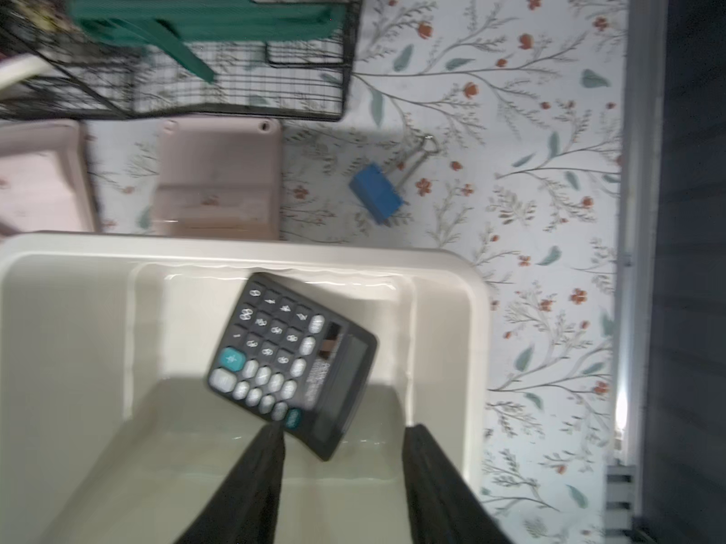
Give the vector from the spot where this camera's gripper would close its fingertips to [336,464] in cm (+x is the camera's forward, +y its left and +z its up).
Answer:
(20.4, 2.2, -12.7)

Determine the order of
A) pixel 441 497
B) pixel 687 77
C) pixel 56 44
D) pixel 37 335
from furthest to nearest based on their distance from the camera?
pixel 687 77 > pixel 56 44 > pixel 37 335 > pixel 441 497

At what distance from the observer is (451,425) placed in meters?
0.207

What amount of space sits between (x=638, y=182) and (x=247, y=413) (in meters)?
0.483

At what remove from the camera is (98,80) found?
0.948ft

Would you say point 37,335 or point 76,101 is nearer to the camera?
point 37,335

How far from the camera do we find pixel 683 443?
1.164ft

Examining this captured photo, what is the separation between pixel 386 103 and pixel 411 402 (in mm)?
287

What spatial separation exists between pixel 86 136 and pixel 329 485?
1.321 ft

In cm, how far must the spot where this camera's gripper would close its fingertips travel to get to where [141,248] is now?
15.4

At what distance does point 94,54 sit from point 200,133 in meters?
0.127

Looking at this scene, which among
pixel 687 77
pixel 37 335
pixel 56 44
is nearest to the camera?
pixel 37 335

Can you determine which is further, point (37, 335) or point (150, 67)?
point (150, 67)

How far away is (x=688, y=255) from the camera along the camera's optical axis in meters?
0.350

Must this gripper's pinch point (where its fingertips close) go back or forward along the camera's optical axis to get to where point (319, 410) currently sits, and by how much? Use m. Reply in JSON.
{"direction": "forward", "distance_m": 0.189}

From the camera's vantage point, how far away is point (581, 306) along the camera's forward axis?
343 mm

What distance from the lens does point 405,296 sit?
327mm

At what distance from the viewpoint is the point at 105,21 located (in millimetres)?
191

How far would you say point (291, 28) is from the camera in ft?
0.673

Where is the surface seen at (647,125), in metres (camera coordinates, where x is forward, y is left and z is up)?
(0.356, -0.316, 0.152)

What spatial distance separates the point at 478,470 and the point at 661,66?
0.454m

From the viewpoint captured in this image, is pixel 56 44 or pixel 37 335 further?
pixel 56 44

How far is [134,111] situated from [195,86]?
0.221 feet

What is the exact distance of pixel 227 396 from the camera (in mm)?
290

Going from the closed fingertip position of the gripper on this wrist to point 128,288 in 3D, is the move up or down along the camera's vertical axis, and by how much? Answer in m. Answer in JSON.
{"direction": "up", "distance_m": 0.036}

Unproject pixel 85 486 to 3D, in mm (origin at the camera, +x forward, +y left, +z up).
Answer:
(227, 215, -155)

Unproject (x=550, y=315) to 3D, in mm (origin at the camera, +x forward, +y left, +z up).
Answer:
(341, -200, -43)
